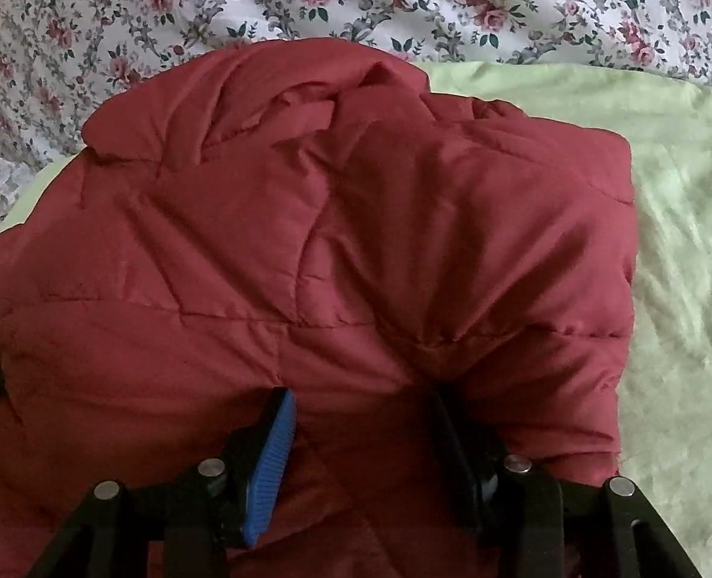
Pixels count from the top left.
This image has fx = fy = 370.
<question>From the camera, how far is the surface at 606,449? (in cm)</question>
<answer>7.7 centimeters.</answer>
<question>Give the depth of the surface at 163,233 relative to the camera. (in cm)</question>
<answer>12.9 centimeters.</answer>
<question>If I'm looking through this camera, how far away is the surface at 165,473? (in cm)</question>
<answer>9.8 centimeters.</answer>
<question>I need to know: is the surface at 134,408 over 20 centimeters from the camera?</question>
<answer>No.</answer>
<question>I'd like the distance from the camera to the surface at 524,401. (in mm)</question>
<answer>88 millimeters.</answer>
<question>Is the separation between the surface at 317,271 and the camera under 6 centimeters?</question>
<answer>No.</answer>
